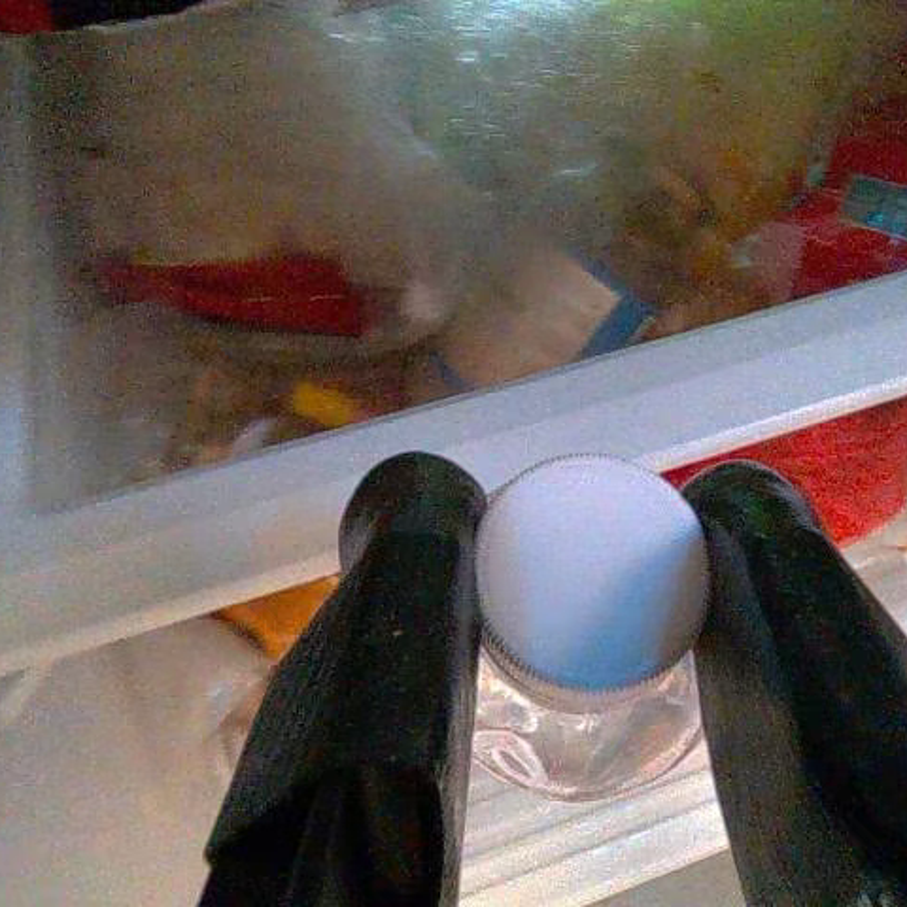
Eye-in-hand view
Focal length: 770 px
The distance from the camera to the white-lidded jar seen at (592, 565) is 9 cm.
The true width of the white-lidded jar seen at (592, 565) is 2 cm.
